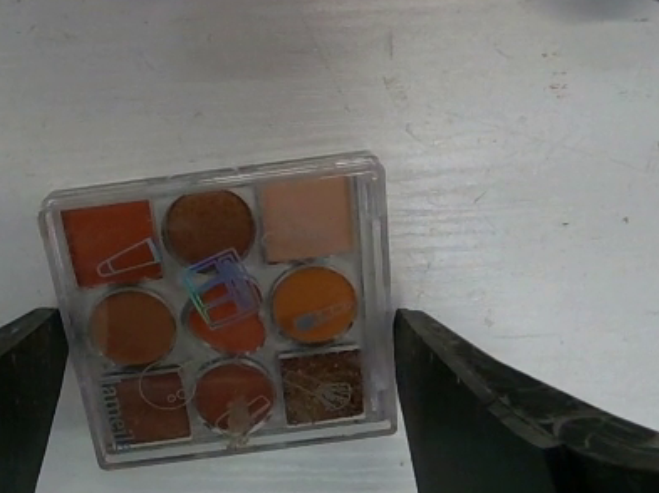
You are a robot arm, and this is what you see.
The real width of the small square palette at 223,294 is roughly 7.3 centimeters.
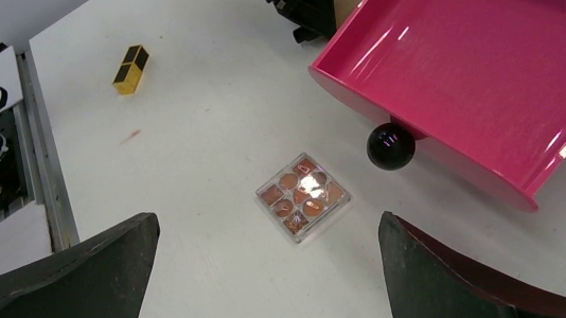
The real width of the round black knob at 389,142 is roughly 2.9 centimeters.
